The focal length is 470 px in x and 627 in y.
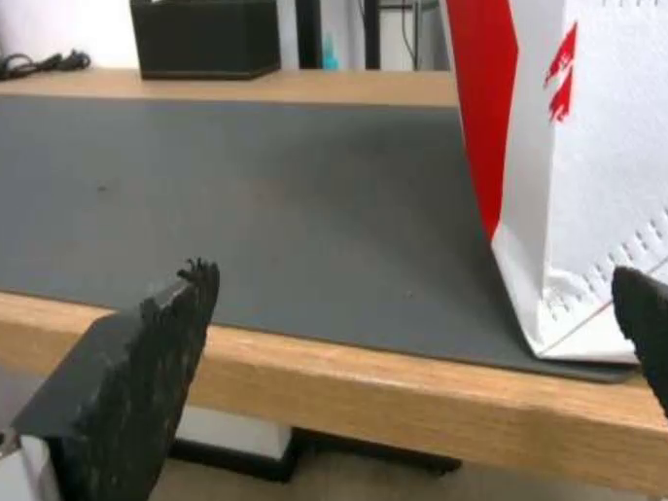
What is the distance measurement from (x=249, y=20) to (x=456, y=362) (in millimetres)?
689

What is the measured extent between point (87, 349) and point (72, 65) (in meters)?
1.07

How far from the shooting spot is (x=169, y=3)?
783mm

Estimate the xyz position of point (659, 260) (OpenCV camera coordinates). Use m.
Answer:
(0.121, 0.002, 0.165)

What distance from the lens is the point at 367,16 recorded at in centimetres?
157.7

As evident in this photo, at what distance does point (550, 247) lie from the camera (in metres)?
0.17

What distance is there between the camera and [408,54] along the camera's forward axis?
2213 millimetres

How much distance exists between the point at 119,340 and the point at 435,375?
138 mm

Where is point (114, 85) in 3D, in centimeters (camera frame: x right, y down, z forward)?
(-35.8, -20.3, 81.8)

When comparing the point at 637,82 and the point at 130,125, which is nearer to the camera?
the point at 637,82

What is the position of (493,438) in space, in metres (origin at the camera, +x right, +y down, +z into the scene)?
(0.066, 0.059, 0.190)

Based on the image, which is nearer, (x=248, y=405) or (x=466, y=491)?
(x=248, y=405)

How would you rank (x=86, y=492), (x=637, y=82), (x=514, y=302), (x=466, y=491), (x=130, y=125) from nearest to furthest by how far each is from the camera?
(x=86, y=492) → (x=637, y=82) → (x=514, y=302) → (x=130, y=125) → (x=466, y=491)

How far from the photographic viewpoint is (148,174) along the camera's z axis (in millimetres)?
427

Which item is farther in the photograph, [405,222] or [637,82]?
[405,222]

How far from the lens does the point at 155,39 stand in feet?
2.66

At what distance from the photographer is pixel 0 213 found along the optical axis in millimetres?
379

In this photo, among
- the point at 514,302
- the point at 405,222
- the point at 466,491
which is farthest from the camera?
the point at 466,491

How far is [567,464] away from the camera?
180 millimetres

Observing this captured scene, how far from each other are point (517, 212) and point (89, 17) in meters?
1.03

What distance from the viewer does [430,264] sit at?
271 millimetres

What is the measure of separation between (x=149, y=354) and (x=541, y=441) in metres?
0.15

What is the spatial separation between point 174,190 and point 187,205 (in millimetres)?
33
